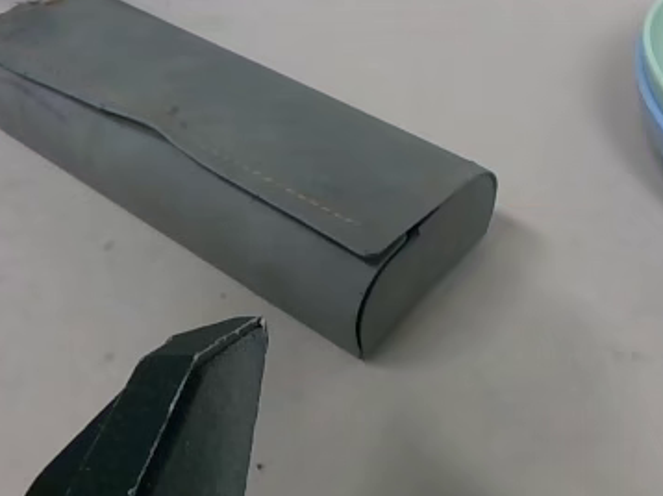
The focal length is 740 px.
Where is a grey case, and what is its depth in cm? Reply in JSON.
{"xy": [334, 211], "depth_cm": 15.8}
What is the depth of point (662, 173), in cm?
22.1
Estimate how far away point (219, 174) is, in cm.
16.9
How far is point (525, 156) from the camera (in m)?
0.223
